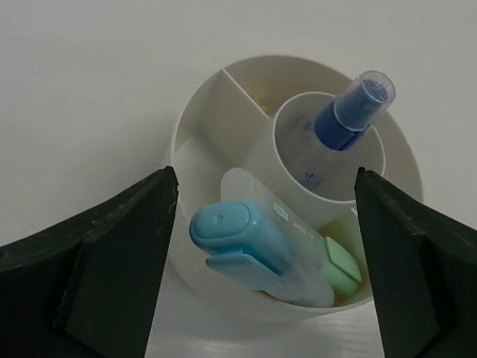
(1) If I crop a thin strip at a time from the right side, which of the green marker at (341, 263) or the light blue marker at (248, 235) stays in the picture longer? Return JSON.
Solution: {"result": "the light blue marker"}
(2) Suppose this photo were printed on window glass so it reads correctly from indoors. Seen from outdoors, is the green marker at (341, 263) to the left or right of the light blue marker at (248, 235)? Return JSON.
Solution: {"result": "left"}
